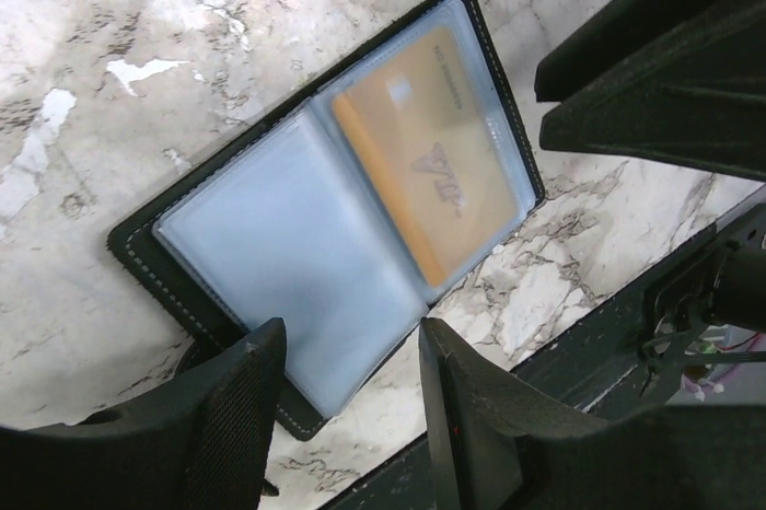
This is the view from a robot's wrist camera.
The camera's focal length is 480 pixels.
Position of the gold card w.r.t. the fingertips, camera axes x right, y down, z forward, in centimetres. (1.9, -7.4, 2.0)
